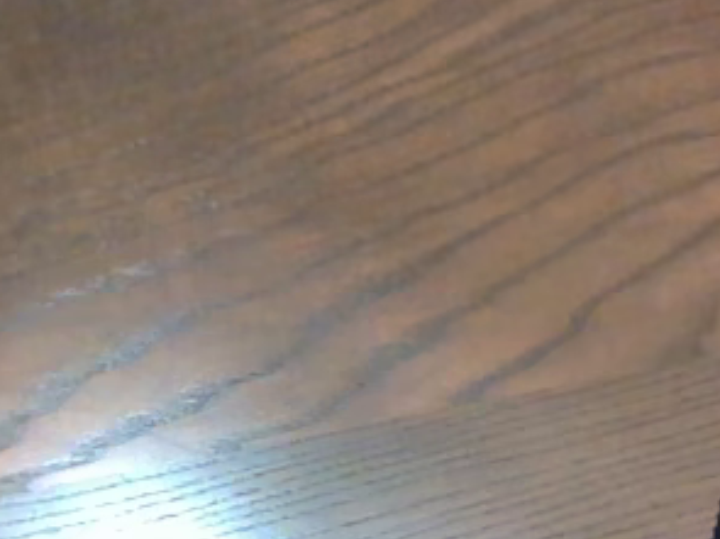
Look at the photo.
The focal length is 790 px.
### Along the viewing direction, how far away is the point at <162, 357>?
Roughly 254 mm.

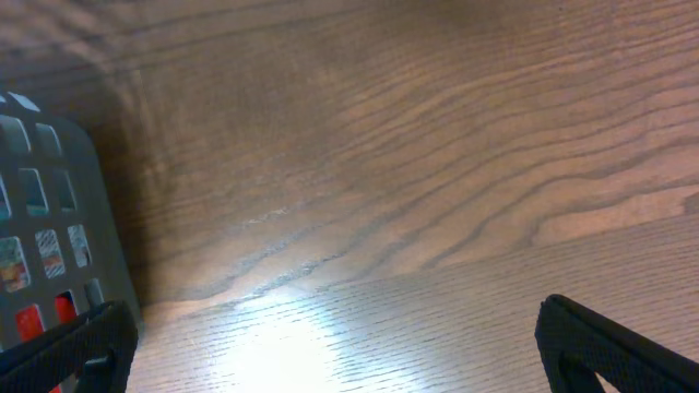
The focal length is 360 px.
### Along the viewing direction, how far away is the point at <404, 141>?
Roughly 250 mm.

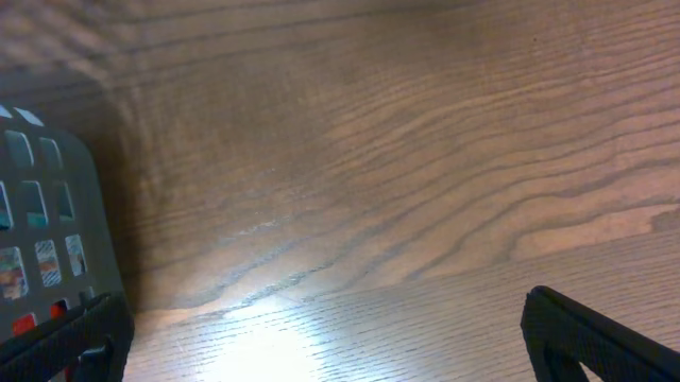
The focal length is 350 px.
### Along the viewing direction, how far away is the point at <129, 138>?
Roughly 268 mm.

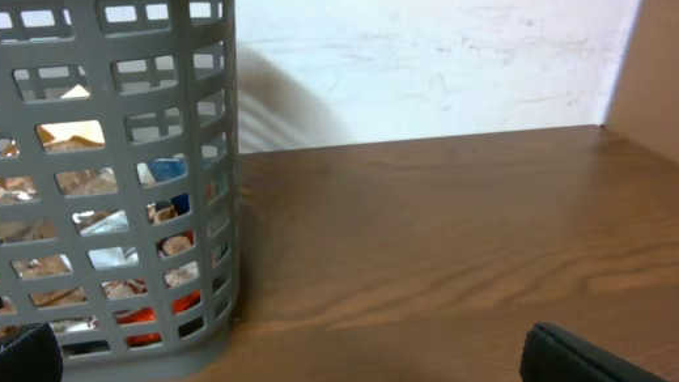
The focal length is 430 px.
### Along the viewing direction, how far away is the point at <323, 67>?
Roughly 576 mm.

